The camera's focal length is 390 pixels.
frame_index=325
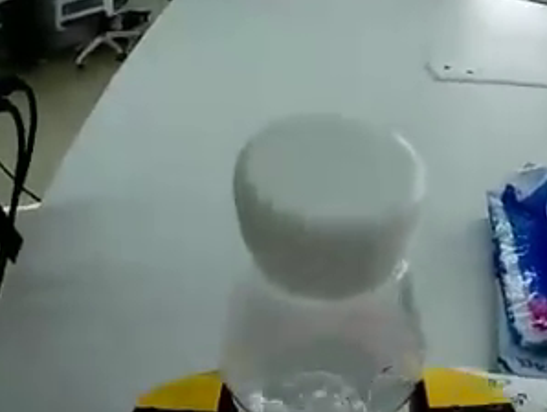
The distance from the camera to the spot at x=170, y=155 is 364 mm.
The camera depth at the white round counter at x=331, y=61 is 495 mm.
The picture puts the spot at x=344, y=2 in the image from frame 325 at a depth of 718 mm.
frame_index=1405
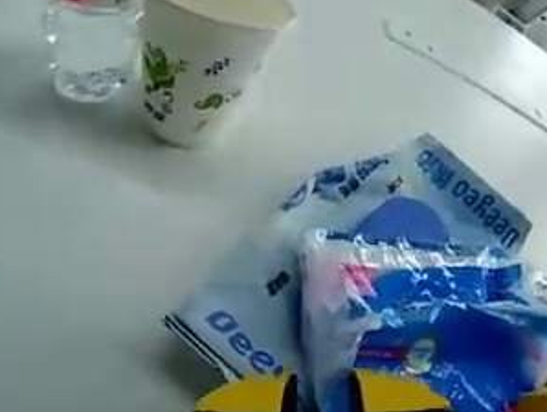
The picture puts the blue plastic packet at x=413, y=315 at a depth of 142 mm.
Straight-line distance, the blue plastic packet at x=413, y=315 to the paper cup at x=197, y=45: 141 mm.
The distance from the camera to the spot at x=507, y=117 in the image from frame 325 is 386 mm.
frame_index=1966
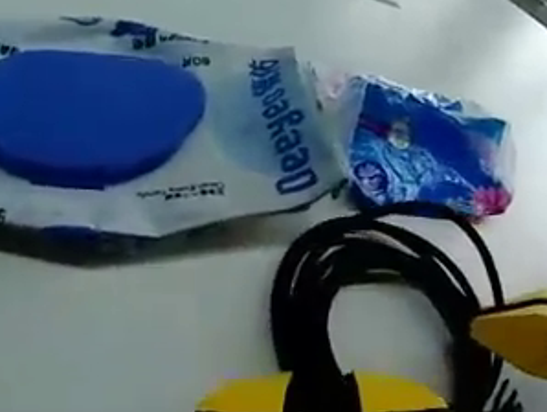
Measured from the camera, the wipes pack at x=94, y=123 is 142 mm away.
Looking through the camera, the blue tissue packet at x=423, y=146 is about 222 mm away.
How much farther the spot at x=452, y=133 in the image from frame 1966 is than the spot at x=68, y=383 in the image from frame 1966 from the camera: 127 mm.
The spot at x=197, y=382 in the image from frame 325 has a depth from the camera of 102 mm.
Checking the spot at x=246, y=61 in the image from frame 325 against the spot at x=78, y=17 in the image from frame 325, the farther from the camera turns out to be the spot at x=78, y=17 in the image from frame 325.
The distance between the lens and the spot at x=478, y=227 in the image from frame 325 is 273 mm.
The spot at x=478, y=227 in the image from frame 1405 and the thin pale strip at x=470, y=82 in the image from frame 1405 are 277 mm apart.
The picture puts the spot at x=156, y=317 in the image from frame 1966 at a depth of 124 mm.
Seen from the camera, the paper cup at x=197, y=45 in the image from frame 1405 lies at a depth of 150 mm.
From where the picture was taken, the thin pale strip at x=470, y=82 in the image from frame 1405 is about 414 mm away.
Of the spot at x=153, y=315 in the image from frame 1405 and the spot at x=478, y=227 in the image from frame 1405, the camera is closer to the spot at x=153, y=315 in the image from frame 1405.
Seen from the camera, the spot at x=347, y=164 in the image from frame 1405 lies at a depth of 223 mm.
